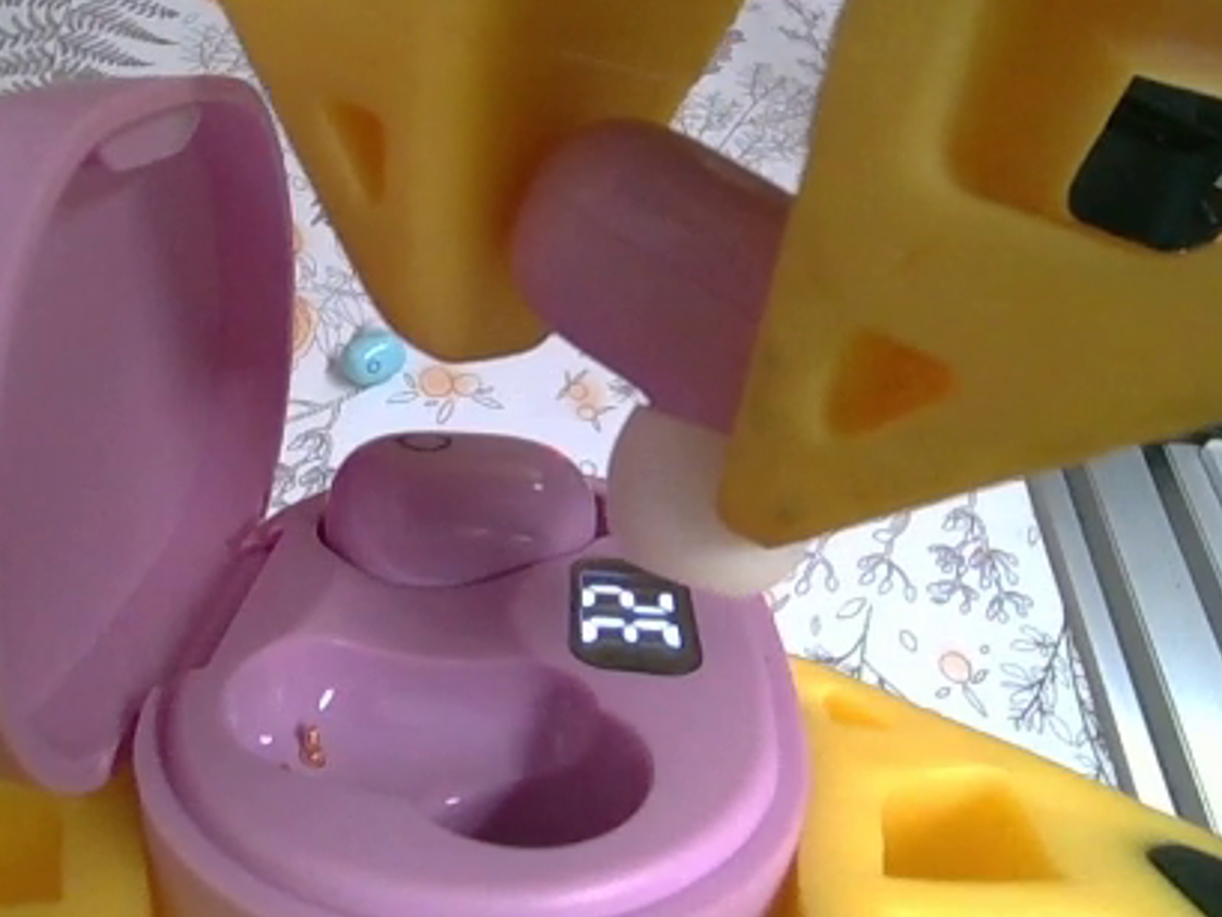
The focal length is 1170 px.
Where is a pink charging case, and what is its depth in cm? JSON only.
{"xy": [461, 766], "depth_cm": 7.1}
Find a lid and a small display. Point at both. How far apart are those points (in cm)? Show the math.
Lid: at (58, 374), depth ≈ 7.5 cm
Small display: at (634, 622), depth ≈ 7.7 cm
Gap in the image plane ≈ 4.1 cm
Depth gap = 7.7 − 7.5 = 0.2 cm
Total distance = √(gap in the image plane² + depth gap²) = √(4.1² + 0.2²) = 4.1 cm
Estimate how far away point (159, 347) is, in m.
0.09
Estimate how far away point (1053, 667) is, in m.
0.32
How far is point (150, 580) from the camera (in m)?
0.09
